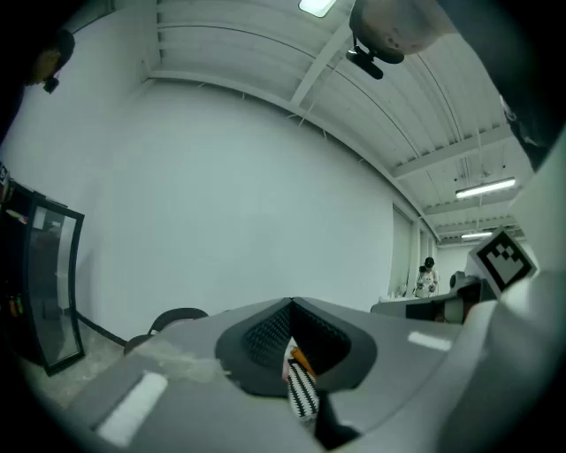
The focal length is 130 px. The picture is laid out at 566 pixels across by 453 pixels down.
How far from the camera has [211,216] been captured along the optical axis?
2.872ft

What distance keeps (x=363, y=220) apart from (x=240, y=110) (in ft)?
6.162

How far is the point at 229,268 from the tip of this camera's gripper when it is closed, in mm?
908

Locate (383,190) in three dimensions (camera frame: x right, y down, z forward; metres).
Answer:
(1.563, -0.666, 1.907)

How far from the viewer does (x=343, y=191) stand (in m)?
1.457

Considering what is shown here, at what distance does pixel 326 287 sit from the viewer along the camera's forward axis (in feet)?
3.921

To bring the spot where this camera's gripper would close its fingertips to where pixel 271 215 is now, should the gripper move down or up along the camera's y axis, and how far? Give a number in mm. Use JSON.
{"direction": "up", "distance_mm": 175}

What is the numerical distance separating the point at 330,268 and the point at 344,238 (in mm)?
364

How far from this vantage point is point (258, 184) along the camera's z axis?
41.33 inches

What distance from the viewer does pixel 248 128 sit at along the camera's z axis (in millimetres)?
1070

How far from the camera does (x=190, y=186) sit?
831 mm

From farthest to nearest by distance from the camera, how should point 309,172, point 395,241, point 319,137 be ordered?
point 395,241
point 319,137
point 309,172

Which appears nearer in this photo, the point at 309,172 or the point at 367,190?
the point at 309,172

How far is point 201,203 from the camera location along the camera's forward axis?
0.853m

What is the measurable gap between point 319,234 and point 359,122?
1503 millimetres

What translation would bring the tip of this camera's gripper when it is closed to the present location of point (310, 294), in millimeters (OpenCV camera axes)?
(184, 511, 1004)

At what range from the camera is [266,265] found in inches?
39.08

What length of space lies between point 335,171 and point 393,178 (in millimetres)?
1215

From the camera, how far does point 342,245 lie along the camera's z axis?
4.395ft

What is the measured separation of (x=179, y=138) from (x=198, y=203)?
0.649 meters

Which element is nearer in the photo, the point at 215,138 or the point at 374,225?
the point at 215,138

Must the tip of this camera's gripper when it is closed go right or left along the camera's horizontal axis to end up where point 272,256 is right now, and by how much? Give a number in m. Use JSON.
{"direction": "left", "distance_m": 0.135}

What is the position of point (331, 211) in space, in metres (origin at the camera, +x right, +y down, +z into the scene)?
(0.432, -0.202, 1.333)

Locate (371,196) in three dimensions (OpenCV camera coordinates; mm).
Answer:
(1183, -486, 1711)

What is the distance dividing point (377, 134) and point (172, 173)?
7.479ft

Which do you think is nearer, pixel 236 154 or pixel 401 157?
pixel 236 154

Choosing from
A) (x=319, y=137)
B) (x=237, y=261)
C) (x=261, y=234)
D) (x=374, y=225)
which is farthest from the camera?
(x=374, y=225)
